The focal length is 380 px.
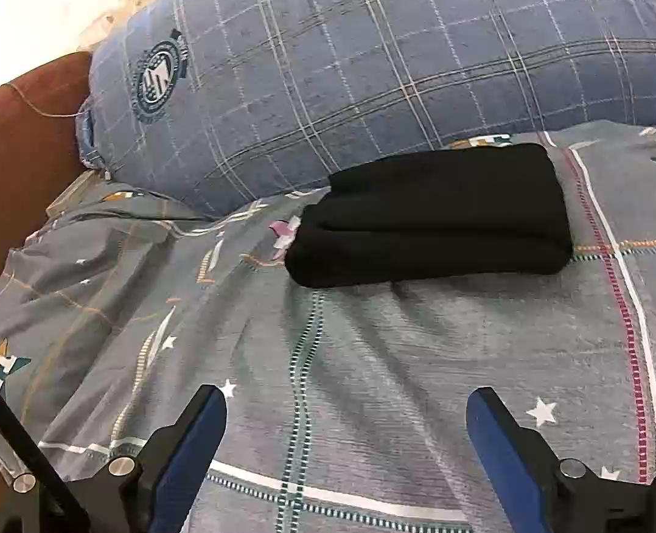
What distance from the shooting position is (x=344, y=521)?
0.177 m

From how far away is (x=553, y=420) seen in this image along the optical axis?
0.541 ft

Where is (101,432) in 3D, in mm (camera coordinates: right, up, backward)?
(-234, -165, -303)

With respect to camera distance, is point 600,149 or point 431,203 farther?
point 600,149

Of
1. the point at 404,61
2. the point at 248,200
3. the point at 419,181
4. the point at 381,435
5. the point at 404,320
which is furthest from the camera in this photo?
the point at 248,200

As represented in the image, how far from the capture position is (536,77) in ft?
1.331

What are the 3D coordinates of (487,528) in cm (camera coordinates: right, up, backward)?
(7.9, -13.2, -14.2)

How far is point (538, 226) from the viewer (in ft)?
0.736

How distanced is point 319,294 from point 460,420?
16.0cm

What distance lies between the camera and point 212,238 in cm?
56.6

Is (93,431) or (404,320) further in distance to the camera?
(93,431)

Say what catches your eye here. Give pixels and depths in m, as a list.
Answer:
- black soft-fabric pants [431,217]: 0.261 m
- bed [412,357]: 0.230 m

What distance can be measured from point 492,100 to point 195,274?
1.513 feet

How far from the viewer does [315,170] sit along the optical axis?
0.564 meters

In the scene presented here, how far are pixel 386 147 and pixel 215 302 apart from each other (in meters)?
0.324

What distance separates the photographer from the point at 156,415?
0.934ft

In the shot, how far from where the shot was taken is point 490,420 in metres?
0.090

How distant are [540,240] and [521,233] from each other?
0.014 m
